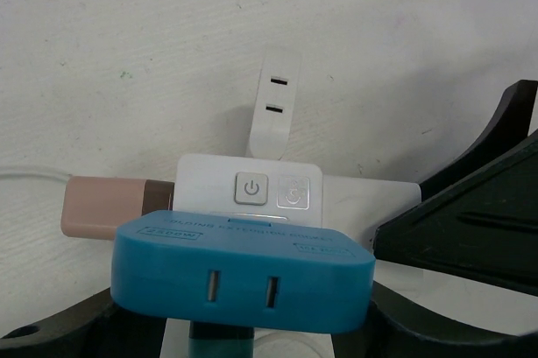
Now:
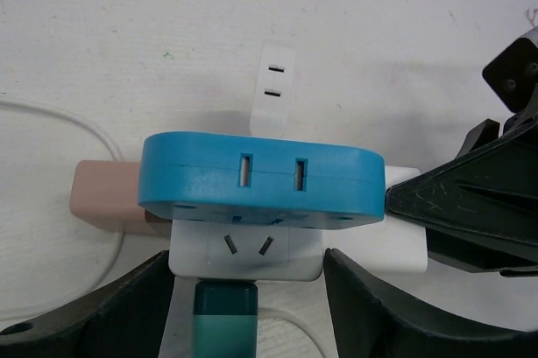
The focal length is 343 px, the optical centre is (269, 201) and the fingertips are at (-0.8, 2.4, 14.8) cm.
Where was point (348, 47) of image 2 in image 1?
out of view
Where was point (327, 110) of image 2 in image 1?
[317, 86]
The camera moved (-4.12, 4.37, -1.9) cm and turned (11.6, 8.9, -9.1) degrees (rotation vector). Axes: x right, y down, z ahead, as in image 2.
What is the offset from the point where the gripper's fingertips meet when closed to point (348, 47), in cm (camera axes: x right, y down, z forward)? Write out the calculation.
In image 1: out of view, so can't triangulate
Depth by eye ≈ 28.8 cm
Right of the camera ≈ 6.7 cm
Down from the camera ≈ -13.1 cm
From the fingertips = (right, down, depth) − fingertips = (6.7, -13.1, 28.8) − (-0.8, 2.4, 14.8) = (7.5, -15.5, 14.0) cm
If I closed now, would that point be between the fingertips? no
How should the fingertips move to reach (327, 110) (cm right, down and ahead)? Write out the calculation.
In image 1: (317, 86)
Lens distortion: small
Without the rotation = (317, 86) rotated by (-11.6, -8.9, 9.1) degrees = (274, 164)
Shift in y = 164 − 110 = 54 px
Pixels from centre = 164 − 201 = -37 px
Depth = (focal length × move down − pixels from centre × move ahead) / shift = (343 × 4.37 − (-37) × (-1.9)) / 54 = (1498.91 − 70.3) / 54 = 1428.61 / 54 = 26.5 cm
Right of the camera = (x − centre x) × depth / focal length = (327 − 269) × 26.5 / 343 = 4.5 cm
Down from the camera = (y − centre y) × depth / focal length = (110 − 201) × 26.5 / 343 = -7.0 cm
From the fingertips = (right, down, depth) − fingertips = (4.5, -7.0, 26.5) − (-0.8, 2.4, 14.8) = (5.3, -9.4, 11.7) cm
If I closed now, would that point be between the fingertips? no
